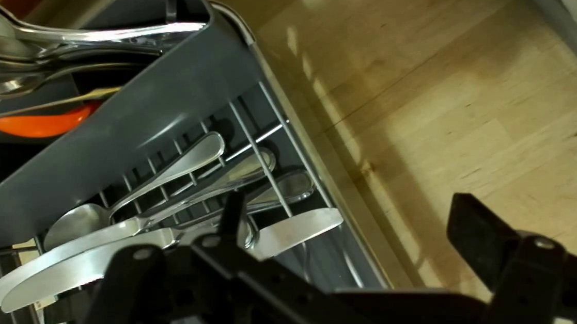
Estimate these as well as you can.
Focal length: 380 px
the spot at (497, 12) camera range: 0.29 metres
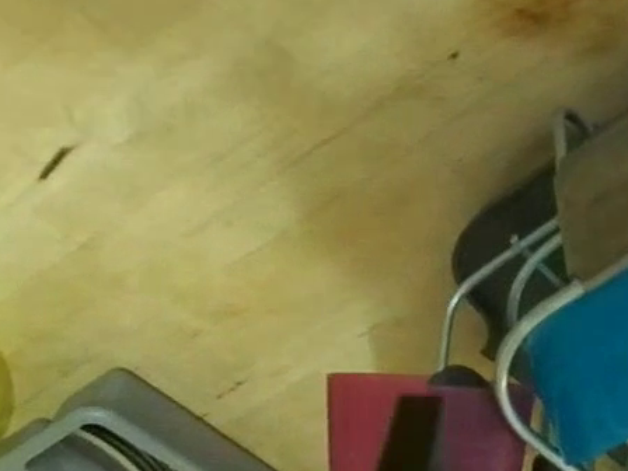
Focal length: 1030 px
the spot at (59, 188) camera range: 0.45 metres
